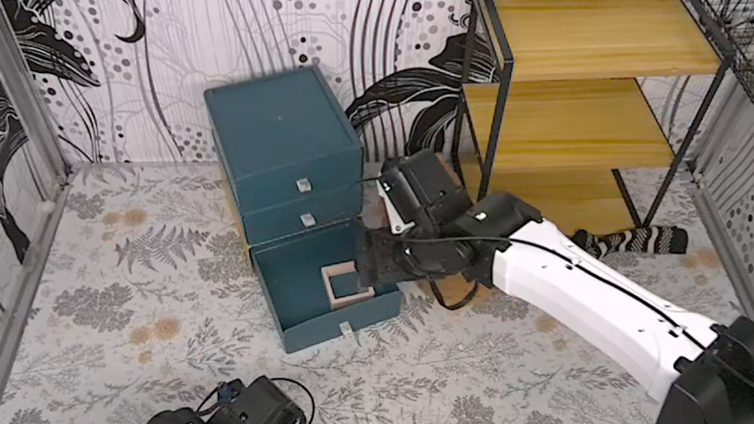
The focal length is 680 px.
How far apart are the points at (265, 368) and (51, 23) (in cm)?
62.6
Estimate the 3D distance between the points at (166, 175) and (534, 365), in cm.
71.7
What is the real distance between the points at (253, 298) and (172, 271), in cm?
14.5
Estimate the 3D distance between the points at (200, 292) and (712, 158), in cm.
94.1
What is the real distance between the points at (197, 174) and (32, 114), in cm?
29.3
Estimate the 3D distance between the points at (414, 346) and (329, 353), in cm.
12.7
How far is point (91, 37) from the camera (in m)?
1.068
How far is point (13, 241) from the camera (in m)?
1.126
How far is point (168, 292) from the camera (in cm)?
107.0
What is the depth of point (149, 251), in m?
1.118
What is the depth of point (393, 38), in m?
1.087
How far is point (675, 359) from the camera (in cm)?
49.6
